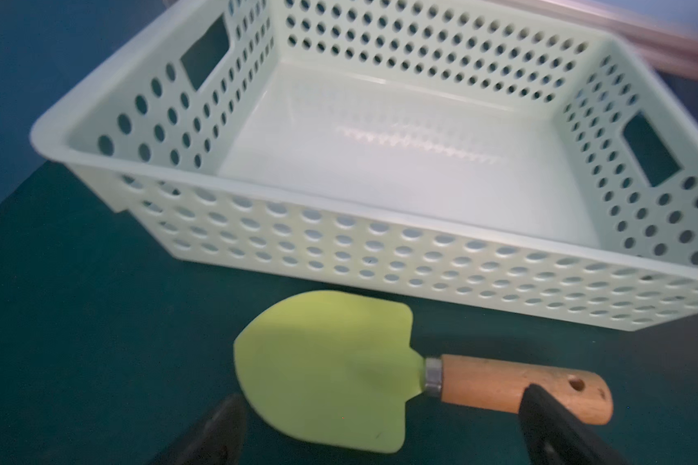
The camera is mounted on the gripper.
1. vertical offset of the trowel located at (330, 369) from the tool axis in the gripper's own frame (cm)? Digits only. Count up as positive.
-3.6
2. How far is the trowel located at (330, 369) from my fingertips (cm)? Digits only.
5.7
